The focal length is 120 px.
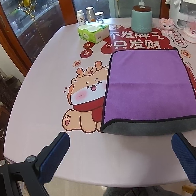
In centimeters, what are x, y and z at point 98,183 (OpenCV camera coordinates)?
(-0.9, 20.8, 24.6)

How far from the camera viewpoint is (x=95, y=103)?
36.5 centimetres

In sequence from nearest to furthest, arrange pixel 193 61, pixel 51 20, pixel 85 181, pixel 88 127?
pixel 85 181 < pixel 88 127 < pixel 193 61 < pixel 51 20

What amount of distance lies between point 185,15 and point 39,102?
2.696 ft

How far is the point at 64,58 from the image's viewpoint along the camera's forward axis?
0.529 meters

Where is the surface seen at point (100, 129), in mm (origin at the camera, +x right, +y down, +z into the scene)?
(4, 83, 319)

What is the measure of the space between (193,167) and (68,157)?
0.303m

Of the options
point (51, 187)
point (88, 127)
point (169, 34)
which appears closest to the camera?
point (88, 127)

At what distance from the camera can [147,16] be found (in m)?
0.440

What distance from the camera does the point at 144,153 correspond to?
259 millimetres

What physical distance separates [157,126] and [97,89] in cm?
21.7

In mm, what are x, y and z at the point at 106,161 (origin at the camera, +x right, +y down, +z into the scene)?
(17, 155, 272)

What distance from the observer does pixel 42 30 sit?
5.066 feet

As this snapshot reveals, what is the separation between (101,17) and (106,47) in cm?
32.5

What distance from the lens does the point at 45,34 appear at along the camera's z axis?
1.617 meters

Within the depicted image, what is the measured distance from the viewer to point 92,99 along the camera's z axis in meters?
0.375

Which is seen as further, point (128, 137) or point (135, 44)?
point (135, 44)

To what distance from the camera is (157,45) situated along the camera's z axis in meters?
0.460

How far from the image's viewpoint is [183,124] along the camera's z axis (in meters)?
0.252

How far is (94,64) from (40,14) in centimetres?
176.7

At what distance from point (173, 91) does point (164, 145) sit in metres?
0.170

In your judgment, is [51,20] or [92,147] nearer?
[92,147]

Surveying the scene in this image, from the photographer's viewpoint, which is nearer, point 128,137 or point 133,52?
point 128,137
